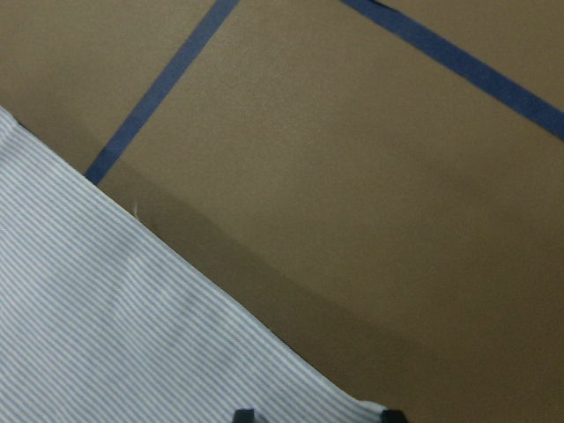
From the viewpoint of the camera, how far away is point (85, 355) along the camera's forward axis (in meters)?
0.18

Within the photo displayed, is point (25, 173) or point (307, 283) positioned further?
point (25, 173)

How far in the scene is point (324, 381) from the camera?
160 millimetres

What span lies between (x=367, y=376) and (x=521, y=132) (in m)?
0.12

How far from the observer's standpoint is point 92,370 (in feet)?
0.58

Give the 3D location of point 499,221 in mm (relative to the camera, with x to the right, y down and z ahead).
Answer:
(86, 5, 161)

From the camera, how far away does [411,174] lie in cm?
17.1

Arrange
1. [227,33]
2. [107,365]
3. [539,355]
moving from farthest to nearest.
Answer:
[227,33] → [107,365] → [539,355]

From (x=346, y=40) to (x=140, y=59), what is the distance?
103 millimetres

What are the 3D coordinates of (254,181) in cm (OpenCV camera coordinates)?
(-1.3, -1.3, 18.5)

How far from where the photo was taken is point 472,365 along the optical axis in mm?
157

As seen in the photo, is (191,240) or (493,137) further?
(191,240)

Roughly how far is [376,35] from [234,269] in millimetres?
122

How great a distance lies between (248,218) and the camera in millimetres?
184

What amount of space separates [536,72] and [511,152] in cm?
3.5

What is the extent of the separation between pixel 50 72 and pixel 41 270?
106mm

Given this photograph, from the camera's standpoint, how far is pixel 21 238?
7.73 inches

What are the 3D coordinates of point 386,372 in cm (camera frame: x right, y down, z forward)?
(4.1, 6.5, 16.3)

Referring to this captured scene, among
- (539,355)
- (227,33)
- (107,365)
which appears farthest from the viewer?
(227,33)

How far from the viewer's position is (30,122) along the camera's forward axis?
0.22 metres

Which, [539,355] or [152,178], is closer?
[539,355]

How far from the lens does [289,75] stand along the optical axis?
18.8cm

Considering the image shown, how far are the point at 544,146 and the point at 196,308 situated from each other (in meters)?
0.16
